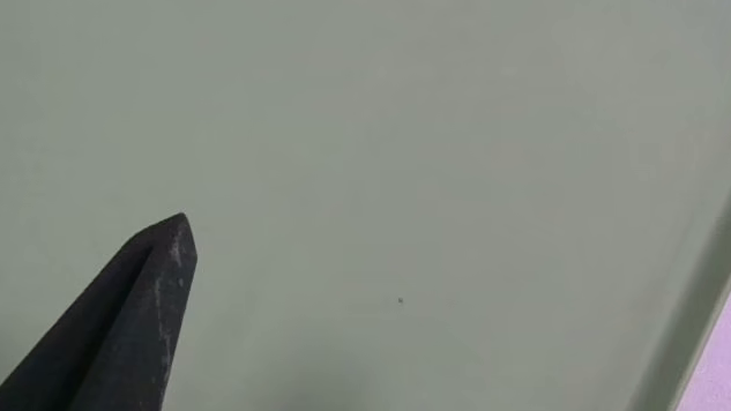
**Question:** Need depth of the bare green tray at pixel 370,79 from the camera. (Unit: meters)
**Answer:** Roughly 0.235 m from the viewpoint.

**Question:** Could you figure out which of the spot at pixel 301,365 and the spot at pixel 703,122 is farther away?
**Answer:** Probably the spot at pixel 703,122.

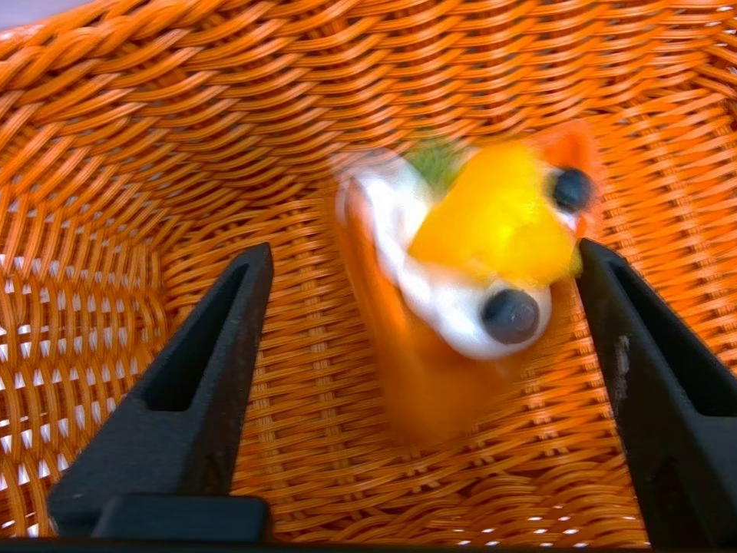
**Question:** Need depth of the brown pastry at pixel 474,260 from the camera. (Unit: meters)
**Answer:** Roughly 0.136 m from the viewpoint.

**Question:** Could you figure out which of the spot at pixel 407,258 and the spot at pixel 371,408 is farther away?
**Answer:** Probably the spot at pixel 371,408.

